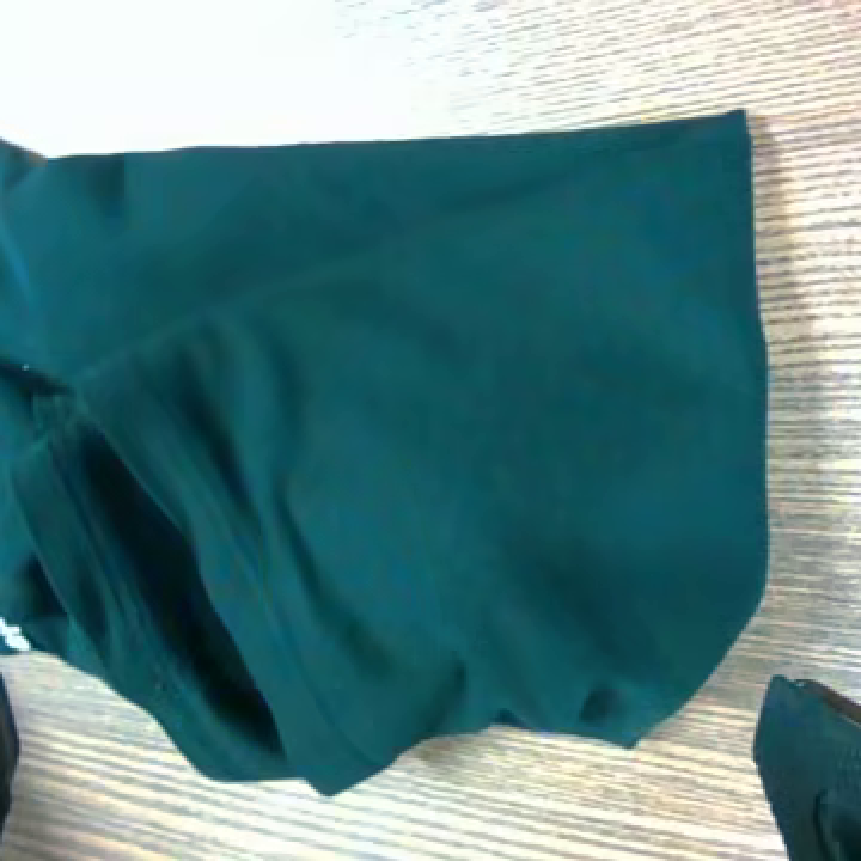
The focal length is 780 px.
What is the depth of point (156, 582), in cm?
22.7
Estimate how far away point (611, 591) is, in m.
0.18
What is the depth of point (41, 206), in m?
0.26
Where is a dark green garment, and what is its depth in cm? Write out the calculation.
Pixel: (264, 426)
Endpoints: (241, 778), (258, 149)
Size in pixels = sqrt((258 - 241)**2 + (778 - 149)**2) = 629 px
Physical size ~ 19.3 cm
Depth = focal length * physical size / size in pixels = 780 * 19.3 / 629 = 23.9 cm
